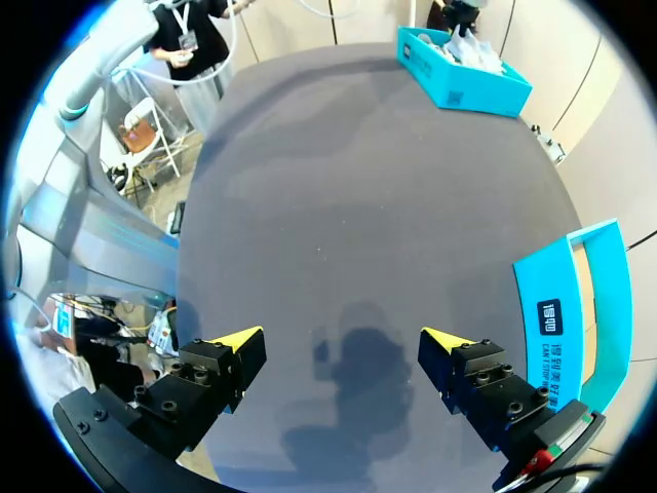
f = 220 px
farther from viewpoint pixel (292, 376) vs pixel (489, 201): pixel (489, 201)
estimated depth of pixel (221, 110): 0.516 m
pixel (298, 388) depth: 0.279 m
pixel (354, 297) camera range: 0.313 m
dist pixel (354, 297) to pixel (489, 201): 0.308 m
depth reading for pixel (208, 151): 0.451 m
